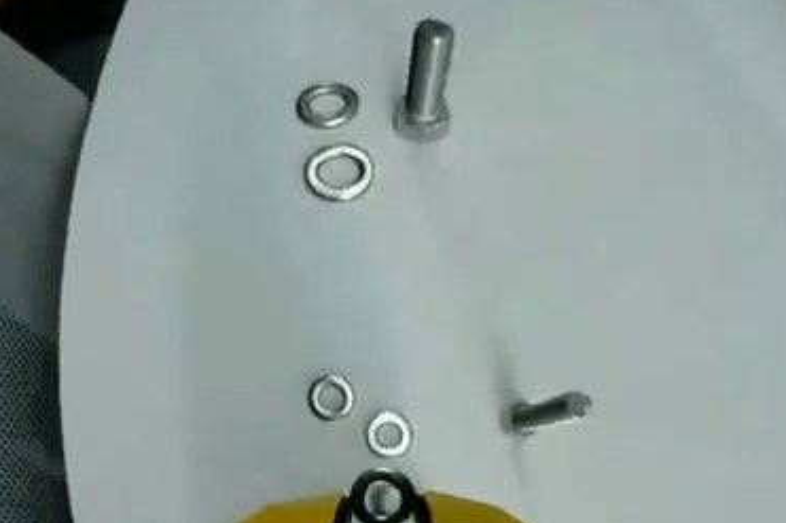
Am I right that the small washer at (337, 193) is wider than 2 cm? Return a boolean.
True
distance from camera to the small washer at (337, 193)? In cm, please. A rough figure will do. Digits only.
22
